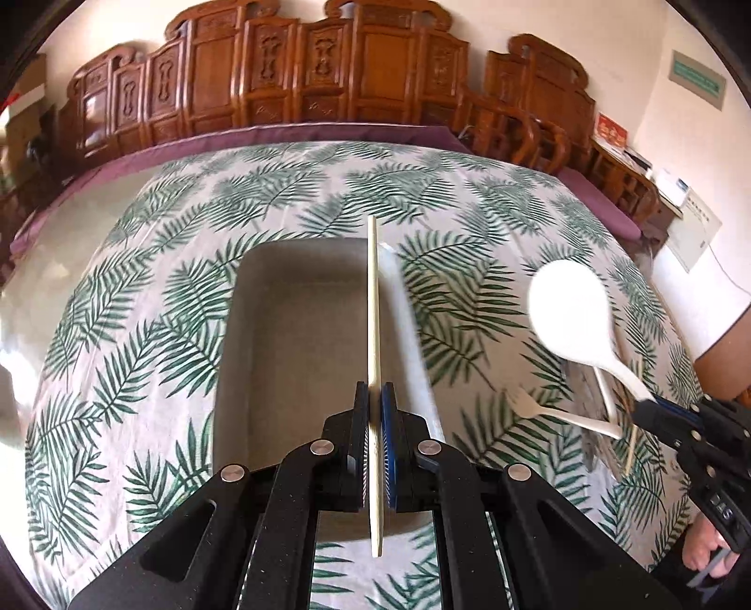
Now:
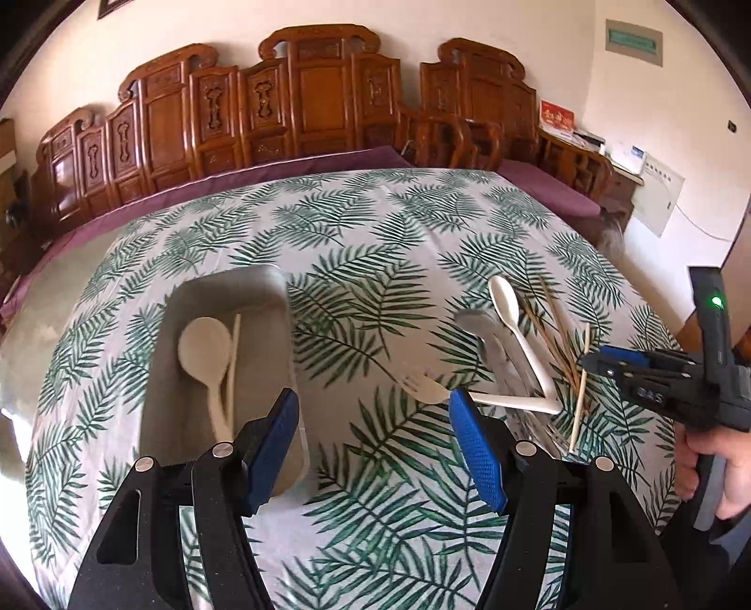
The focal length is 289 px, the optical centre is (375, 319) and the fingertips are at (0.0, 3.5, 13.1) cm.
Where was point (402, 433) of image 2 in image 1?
[500, 446]
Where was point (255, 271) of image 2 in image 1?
[347, 243]
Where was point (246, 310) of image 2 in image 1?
[327, 285]
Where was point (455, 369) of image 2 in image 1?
[544, 384]
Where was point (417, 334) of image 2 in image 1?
[511, 342]
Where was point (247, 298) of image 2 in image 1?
[331, 272]
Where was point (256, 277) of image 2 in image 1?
[348, 250]
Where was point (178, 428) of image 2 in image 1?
[246, 425]
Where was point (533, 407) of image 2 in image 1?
[604, 430]
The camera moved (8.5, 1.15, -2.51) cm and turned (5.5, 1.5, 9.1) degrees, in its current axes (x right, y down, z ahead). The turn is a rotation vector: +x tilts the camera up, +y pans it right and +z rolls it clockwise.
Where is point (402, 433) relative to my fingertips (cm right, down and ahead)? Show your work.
Match in image 1: (500, 446)
Lens distortion: too large to triangulate
Depth by eye ≈ 20.8 cm
Right of the camera ≈ 2.1 cm
Down from the camera ≈ 8.7 cm
Offset = (right, down, depth) - fingertips = (2.1, 8.7, 20.8) - (0.0, 3.5, 13.1) = (2.1, 5.2, 7.7) cm
Would the fingertips close on that exact spot? no
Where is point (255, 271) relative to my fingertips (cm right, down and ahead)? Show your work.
Match in image 1: (347, 243)
Lens distortion: too large to triangulate
Depth by eye ≈ 25.8 cm
Right of the camera ≈ -11.5 cm
Down from the camera ≈ -4.6 cm
Offset = (right, down, depth) - fingertips = (-11.5, -4.6, 25.8) - (0.0, 3.5, 13.1) = (-11.5, -8.1, 12.7) cm
Would the fingertips close on that exact spot? no
